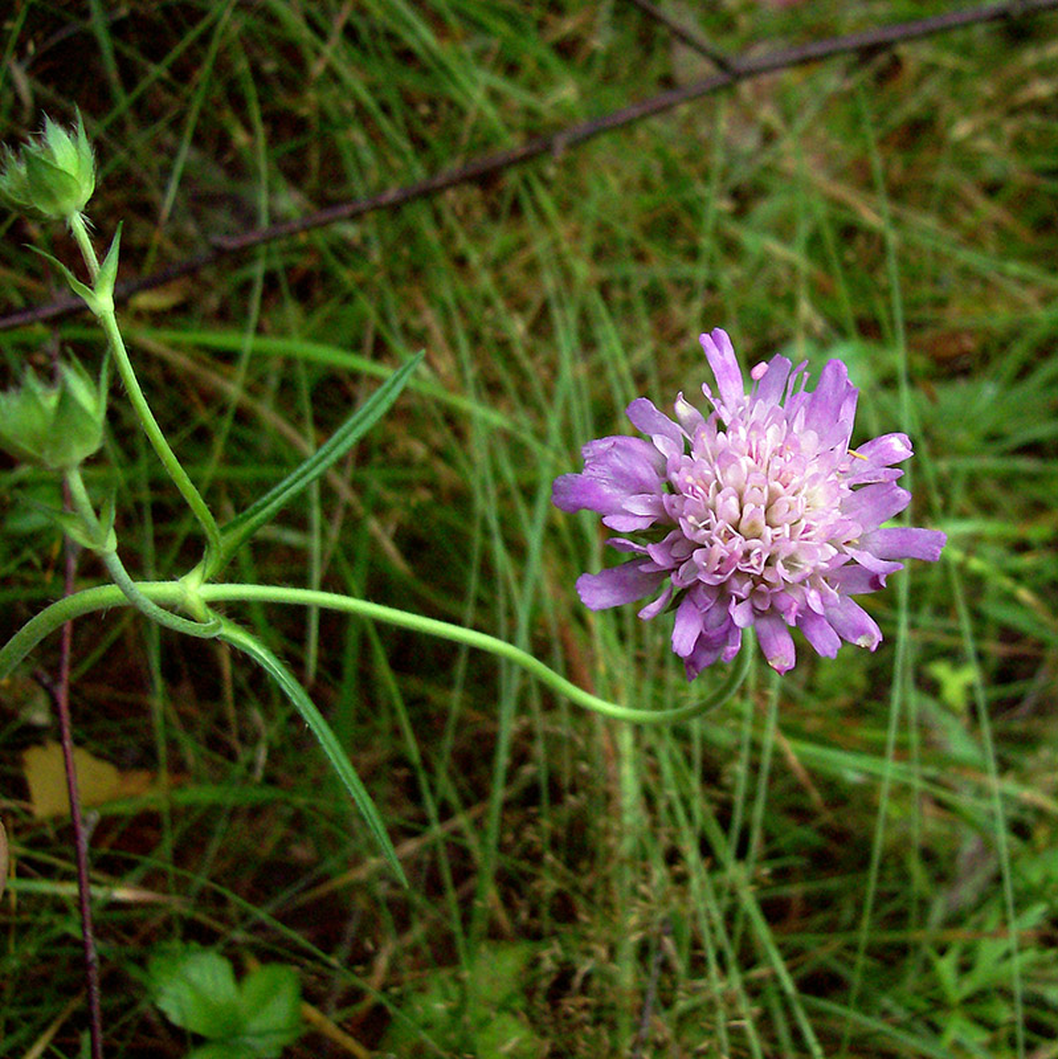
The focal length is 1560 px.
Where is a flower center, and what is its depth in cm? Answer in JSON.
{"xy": [755, 506], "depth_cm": 14.2}
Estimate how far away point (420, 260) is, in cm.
22.8
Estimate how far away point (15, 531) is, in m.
0.191
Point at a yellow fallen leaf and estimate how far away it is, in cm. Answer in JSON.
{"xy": [88, 780], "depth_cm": 18.9}
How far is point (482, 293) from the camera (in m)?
0.231
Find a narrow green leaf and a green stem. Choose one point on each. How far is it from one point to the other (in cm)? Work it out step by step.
Narrow green leaf: pixel (319, 734), depth ≈ 14.1 cm
Green stem: pixel (142, 401), depth ≈ 13.4 cm
Gap in the image plane ≈ 3.3 cm
Depth gap = 14.1 - 13.4 = 0.7 cm
Distance = sqrt(gap in the image plane^2 + depth gap^2) = sqrt(3.3^2 + 0.7^2) = 3.4 cm
